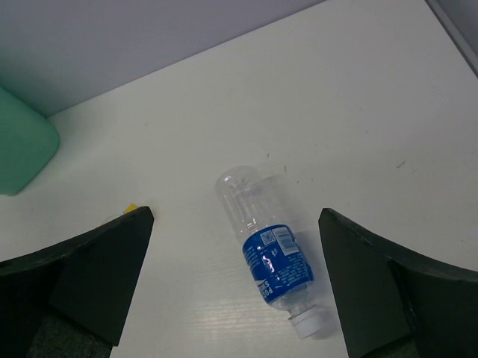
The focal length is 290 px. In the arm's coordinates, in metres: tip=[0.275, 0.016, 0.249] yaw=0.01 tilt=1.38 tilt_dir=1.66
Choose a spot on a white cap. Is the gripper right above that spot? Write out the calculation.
White cap: at (306, 324)
Going straight down, the gripper lands at: (312, 276)
Gap right in the image ≈ -0.010 m
Gap up in the image ≈ -0.046 m
Image right, in the arm's axes = (cos(yaw), sin(yaw)) = (cos(0.01), sin(0.01)) = (1.000, 0.010)
Image up, in the arm's axes = (-sin(yaw), cos(yaw)) = (-0.010, 1.000)
Move = gap right × image right + gap up × image up = -0.010 × (1.000, 0.010) + (-0.046) × (-0.010, 1.000) = (-0.010, -0.046) m
New position = tip + move = (0.275, 0.016) + (-0.010, -0.046) = (0.265, -0.030) m
Length of the move = √((-0.010)² + (-0.046)²) = 0.047 m
Lined up (within 0.02 m)? 0.047 ≥ 0.02, so no
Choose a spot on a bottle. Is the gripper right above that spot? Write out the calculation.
Bottle: at (281, 271)
Going straight down, the gripper lands at: (312, 276)
Gap right in the image ≈ -0.028 m
Gap up in the image ≈ 0.002 m
Image right, in the arm's axes = (cos(yaw), sin(yaw)) = (cos(0.01), sin(0.01)) = (1.000, 0.010)
Image up, in the arm's axes = (-sin(yaw), cos(yaw)) = (-0.010, 1.000)
Move = gap right × image right + gap up × image up = -0.028 × (1.000, 0.010) + 0.002 × (-0.010, 1.000) = (-0.028, 0.002) m
New position = tip + move = (0.275, 0.016) + (-0.028, 0.002) = (0.247, 0.018) m
Length of the move = √((-0.028)² + 0.002²) = 0.028 m
Lined up (within 0.02 m)? 0.028 ≥ 0.02, so no
